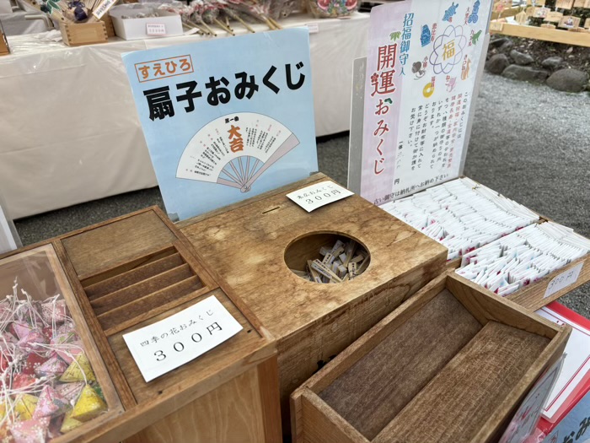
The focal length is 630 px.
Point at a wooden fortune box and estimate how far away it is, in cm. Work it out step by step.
Position in the image: (298, 300)
Endpoints: (200, 255), (440, 272)
Size in pixels = sqrt((440 - 200)^2 + (272 - 255)^2) = 241 px
Real size ≈ 32.4 cm
Depth = focal length * real size / size in pixels = 630 * 32.4 / 241 = 84.7 cm
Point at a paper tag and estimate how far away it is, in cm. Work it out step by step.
Position in the image: (180, 337)
Endpoints: (134, 359), (230, 315)
Size in pixels = sqrt((230 - 134)^2 + (359 - 315)^2) = 106 px
Real size ≈ 11.8 cm
Depth = focal length * real size / size in pixels = 630 * 11.8 / 106 = 70.1 cm
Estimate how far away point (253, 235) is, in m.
0.896
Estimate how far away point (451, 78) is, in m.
1.154
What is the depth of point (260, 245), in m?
0.879
